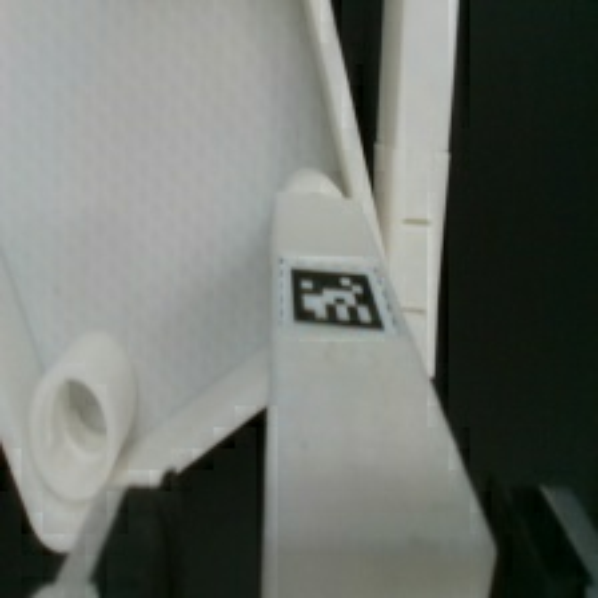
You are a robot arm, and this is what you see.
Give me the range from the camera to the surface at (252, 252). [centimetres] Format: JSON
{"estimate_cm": 18.4}
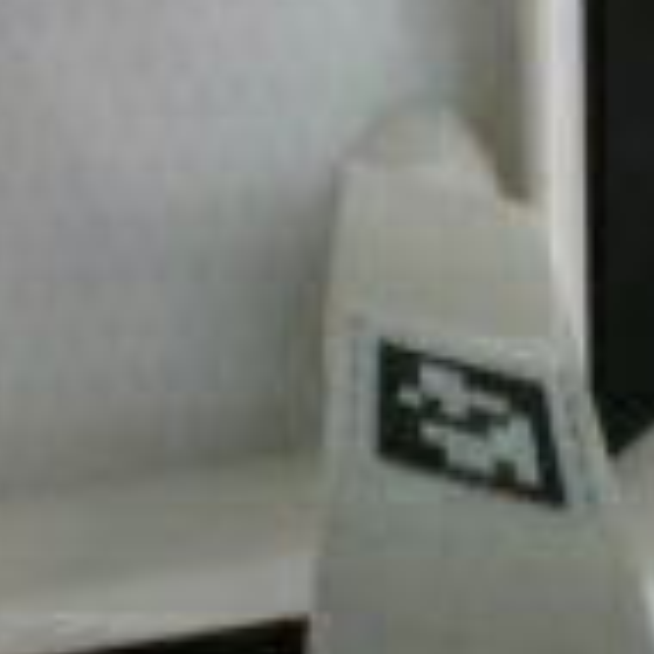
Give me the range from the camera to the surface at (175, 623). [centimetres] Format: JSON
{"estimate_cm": 18.4}
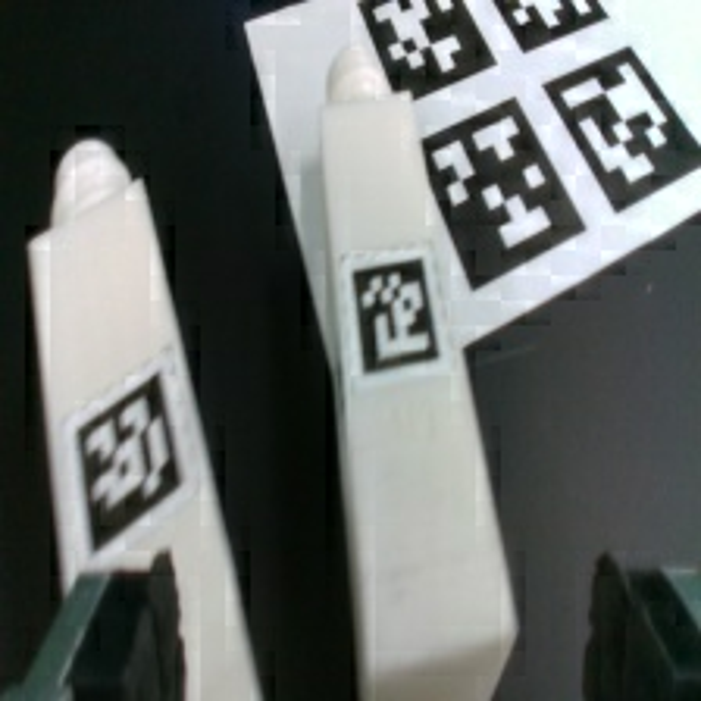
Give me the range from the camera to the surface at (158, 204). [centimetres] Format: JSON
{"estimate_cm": 18.6}
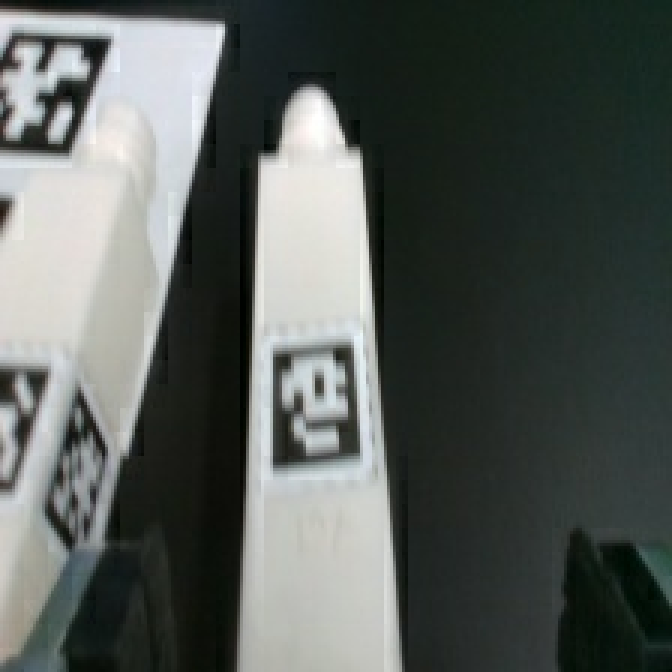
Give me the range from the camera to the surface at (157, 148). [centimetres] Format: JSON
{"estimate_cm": 19.2}
